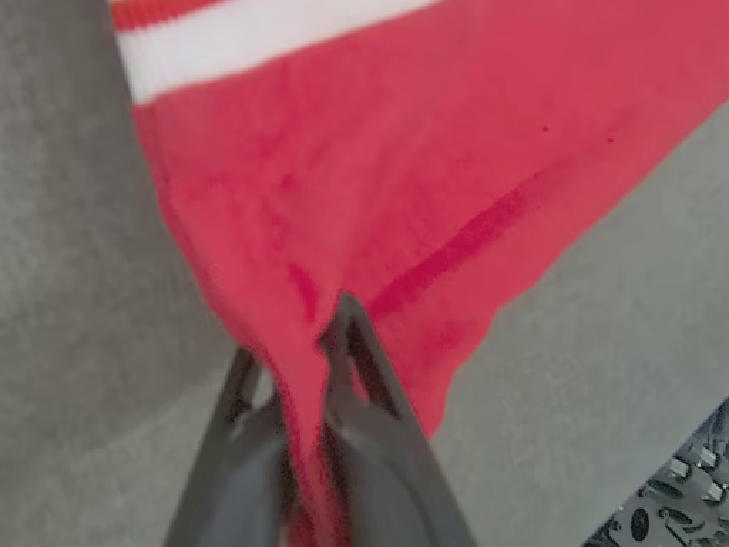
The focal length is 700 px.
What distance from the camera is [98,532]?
0.125 m

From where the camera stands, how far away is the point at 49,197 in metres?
0.116

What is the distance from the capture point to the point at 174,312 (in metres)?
0.129

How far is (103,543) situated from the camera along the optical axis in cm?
12.6

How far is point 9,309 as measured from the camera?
4.46 inches

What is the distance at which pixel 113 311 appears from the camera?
0.123 metres

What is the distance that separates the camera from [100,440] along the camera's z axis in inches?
4.86

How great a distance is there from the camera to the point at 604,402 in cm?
21.2
